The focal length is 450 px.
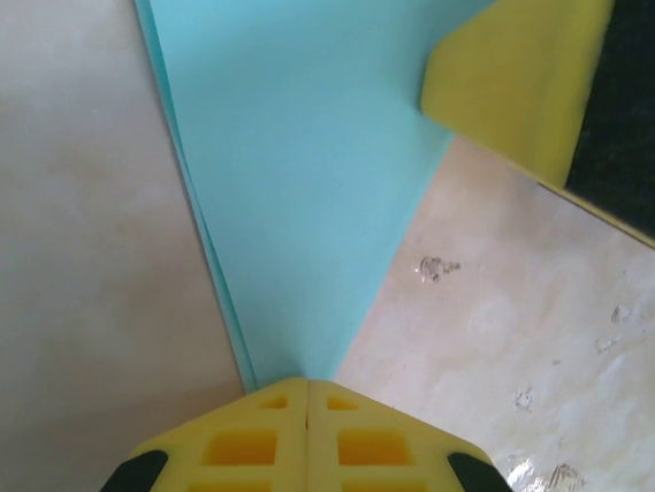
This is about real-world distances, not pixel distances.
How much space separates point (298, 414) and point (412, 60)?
7.3cm

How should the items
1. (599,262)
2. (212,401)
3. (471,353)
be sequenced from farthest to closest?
(599,262)
(471,353)
(212,401)

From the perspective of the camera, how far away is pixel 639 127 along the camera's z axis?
0.055 metres

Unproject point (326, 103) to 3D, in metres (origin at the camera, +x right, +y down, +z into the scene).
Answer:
(0.000, -0.027, 0.086)

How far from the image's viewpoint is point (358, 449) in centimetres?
7.4

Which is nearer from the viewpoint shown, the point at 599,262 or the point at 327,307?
the point at 327,307

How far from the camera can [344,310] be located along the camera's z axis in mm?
97

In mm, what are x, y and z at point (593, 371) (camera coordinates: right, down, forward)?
(85, 40, 148)

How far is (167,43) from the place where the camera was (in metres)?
0.071

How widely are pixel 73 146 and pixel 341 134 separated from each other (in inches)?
1.88

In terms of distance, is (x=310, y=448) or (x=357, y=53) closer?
(x=310, y=448)

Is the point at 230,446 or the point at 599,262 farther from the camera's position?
the point at 599,262

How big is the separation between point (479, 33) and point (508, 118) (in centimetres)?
1.8

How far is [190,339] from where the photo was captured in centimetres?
8.2

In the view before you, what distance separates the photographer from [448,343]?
114mm

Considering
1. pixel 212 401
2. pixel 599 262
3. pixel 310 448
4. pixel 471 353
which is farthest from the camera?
pixel 599 262

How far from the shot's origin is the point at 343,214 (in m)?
0.093

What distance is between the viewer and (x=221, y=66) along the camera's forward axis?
7.5 cm

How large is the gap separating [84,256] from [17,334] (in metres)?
0.016

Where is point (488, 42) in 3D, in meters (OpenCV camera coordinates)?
(0.027, -0.034, 0.075)

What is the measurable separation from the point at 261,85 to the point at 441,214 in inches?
2.00

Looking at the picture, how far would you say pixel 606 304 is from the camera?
0.475ft

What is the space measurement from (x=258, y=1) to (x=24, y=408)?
0.078 metres
